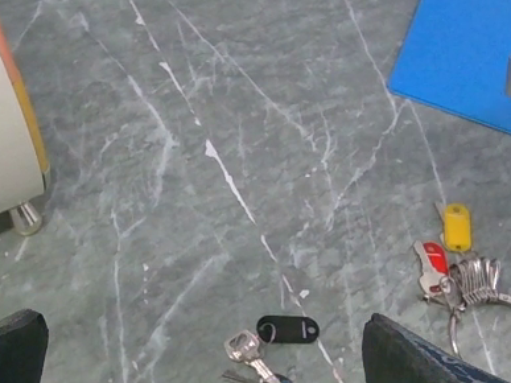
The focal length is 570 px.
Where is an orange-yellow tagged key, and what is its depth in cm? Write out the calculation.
Location: (457, 214)
Opposite edges: (455, 203), (458, 252)
Apparent size = sqrt((458 - 455)**2 + (252 - 203)**2) = 49 px
Physical size ~ 4.5 cm
Depth = focal length * physical size / apparent size = 570 * 4.5 / 49 = 52.3 cm
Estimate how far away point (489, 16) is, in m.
0.65
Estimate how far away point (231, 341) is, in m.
0.43
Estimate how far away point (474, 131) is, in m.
0.57
